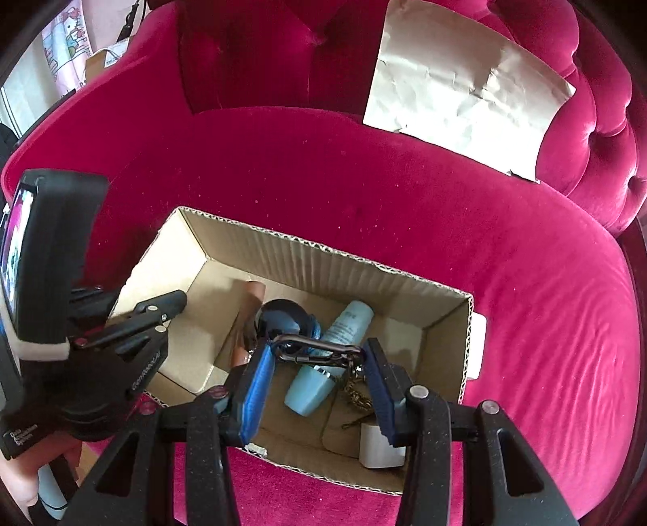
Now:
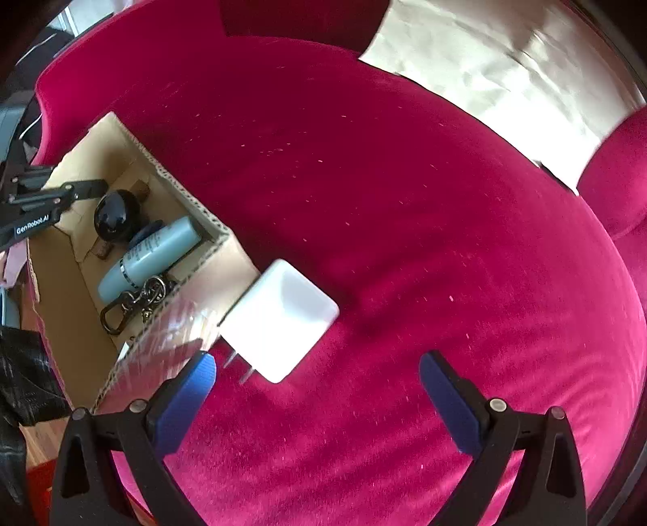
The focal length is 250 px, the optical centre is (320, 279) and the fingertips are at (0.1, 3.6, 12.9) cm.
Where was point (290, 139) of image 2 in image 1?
[375, 216]
